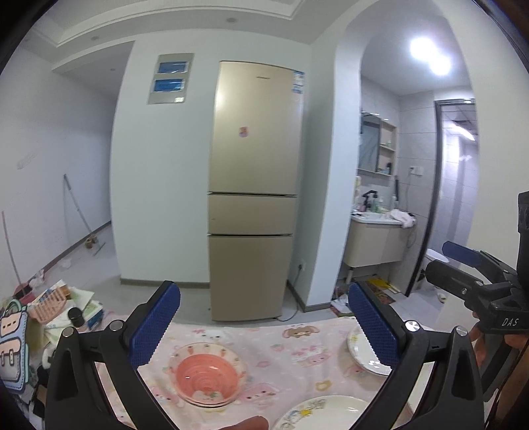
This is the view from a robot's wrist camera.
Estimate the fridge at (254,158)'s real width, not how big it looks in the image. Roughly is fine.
Roughly 524 mm.
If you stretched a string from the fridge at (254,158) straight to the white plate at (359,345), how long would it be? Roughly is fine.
Just about 1018 mm.
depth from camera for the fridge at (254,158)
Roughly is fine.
1110 mm from the camera.
